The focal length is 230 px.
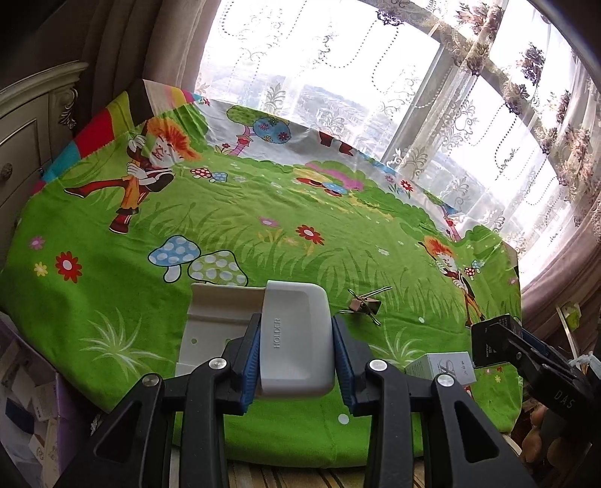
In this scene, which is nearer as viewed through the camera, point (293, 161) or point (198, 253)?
point (198, 253)

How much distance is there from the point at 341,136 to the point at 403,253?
0.393m

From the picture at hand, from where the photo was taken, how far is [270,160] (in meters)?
0.449

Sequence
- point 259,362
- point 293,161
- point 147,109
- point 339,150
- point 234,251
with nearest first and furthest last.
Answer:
point 259,362 → point 234,251 → point 147,109 → point 293,161 → point 339,150

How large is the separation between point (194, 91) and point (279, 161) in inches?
13.36

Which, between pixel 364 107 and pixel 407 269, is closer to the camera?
pixel 407 269

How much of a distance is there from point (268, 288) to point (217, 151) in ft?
1.314

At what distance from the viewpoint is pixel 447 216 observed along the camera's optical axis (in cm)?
58.0

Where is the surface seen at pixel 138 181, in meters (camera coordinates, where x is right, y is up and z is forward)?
(-0.223, 0.110, 0.258)

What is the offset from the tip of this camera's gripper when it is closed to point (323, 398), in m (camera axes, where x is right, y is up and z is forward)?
(0.022, -0.077, 0.032)

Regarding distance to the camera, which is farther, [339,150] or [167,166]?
[339,150]

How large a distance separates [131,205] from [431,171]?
73.1 cm

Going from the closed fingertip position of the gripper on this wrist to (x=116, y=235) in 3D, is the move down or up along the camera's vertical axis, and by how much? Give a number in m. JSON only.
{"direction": "up", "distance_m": 0.060}

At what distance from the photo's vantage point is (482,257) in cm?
44.2

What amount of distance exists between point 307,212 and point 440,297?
25.3 centimetres

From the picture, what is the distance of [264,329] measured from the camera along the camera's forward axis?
0.101 metres

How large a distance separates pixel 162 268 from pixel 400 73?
70.3 centimetres

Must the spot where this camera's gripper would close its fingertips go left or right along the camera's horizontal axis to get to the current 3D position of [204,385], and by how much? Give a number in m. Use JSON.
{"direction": "left", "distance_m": 0.029}

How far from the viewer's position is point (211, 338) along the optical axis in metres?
0.118

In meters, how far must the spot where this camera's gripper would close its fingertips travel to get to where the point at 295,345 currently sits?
0.034

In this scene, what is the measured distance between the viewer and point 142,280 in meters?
0.173

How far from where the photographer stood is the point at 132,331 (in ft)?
0.462

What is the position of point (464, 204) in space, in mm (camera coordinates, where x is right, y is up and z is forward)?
(549, 179, 596)

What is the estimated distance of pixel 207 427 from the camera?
4.6cm

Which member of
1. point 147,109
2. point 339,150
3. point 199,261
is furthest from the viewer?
point 339,150

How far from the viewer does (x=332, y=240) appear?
0.320m

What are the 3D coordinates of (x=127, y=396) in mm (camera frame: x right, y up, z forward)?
(-56, -45, 51)
